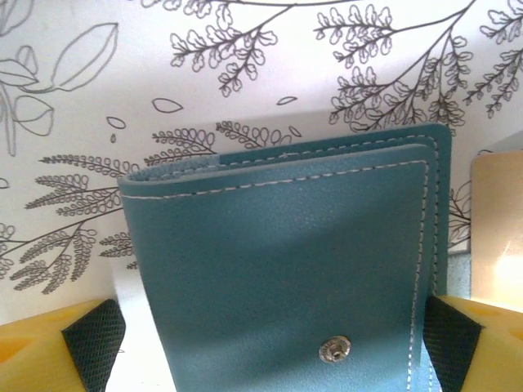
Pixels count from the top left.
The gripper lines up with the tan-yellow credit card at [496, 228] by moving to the right.
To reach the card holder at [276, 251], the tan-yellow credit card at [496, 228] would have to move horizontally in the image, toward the left.
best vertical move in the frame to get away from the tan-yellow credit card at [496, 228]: down
